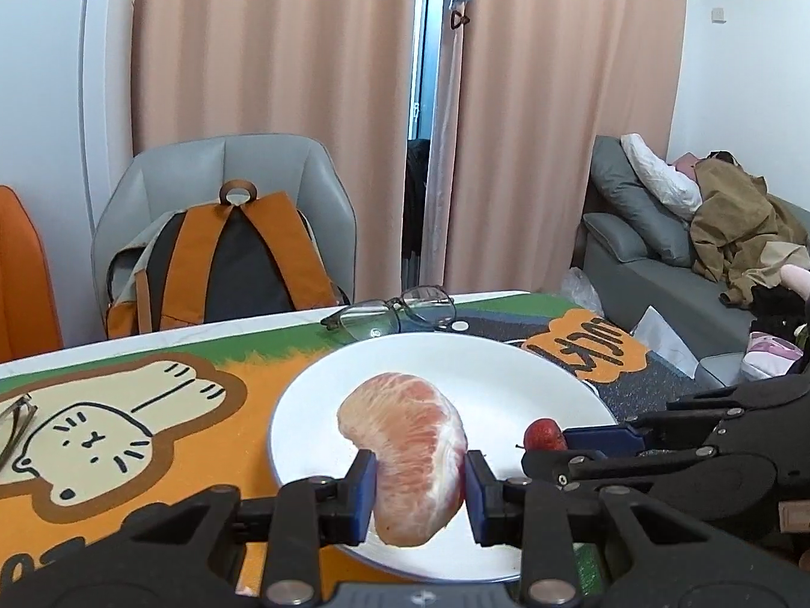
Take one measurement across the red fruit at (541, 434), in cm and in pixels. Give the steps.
Actual size ≈ 2.1 cm
Edge pixels: (524, 434), (563, 434)
Size in the image = 563 - 524 = 39 px
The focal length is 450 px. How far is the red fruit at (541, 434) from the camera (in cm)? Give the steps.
Depth = focal length * actual size / size in the image = 450 * 2.1 / 39 = 24.2 cm
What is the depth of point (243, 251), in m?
0.616
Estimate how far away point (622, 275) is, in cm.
175.9
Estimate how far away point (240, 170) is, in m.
0.700
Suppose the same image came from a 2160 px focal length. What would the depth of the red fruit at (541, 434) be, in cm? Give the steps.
Depth = focal length * actual size / size in the image = 2160 * 2.1 / 39 = 116.3 cm
